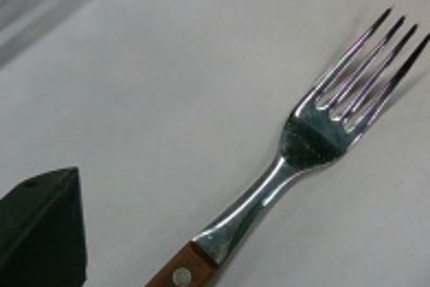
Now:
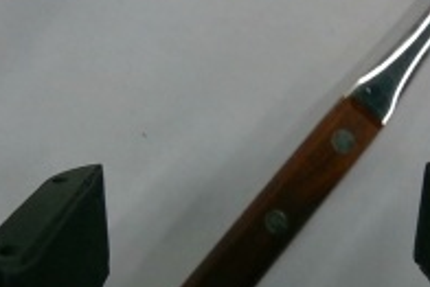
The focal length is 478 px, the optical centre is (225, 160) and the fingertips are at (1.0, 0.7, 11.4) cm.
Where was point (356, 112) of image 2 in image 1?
[194, 254]
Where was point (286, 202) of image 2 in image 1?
out of view
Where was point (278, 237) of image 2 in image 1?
out of view
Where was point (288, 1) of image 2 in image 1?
[155, 164]
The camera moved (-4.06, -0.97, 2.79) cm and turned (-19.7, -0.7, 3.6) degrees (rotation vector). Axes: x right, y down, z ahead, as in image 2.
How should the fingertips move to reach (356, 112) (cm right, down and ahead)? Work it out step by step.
In image 1: (194, 254)
Lens distortion: small
With the camera's turn undone = (194, 254) rotated by (19.7, 0.7, -3.6) degrees = (201, 90)
Parallax in x = 201 - 356 = -155 px
Pixels from centre = 201 - 225 = -24 px
Depth = (focal length × move right - pixels from centre × move ahead) / parallax = (478 × (-4.06) - (-24) × 2.79) / (-155) = (-1940.68 - (-66.96)) / (-155) = -1873.72 / (-155) = 12.1 cm
Right of the camera = (x - centre x) × depth / focal length = (356 - 225) × 12.1 / 478 = 3.3 cm
Down from the camera = (y - centre y) × depth / focal length = (112 - 160) × 12.1 / 478 = -1.2 cm
From the fingertips = (right, down, depth) - fingertips = (3.3, -1.2, 12.1) - (1.0, 0.7, 11.4) = (2.3, -1.9, 0.7) cm
Between the fingers? maybe
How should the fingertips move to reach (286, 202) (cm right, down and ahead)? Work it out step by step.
In image 1: out of view, so can't triangulate
Estimated depth ≈ 12.3 cm
Right of the camera = (x - centre x) × depth / focal length = (286 - 225) × 12.3 / 478 = 1.6 cm
Down from the camera = (y - centre y) × depth / focal length = (202 - 160) × 12.3 / 478 = 1.1 cm
From the fingertips = (right, down, depth) - fingertips = (1.6, 1.1, 12.3) - (1.0, 0.7, 11.4) = (0.6, 0.4, 0.9) cm
Between the fingers? maybe
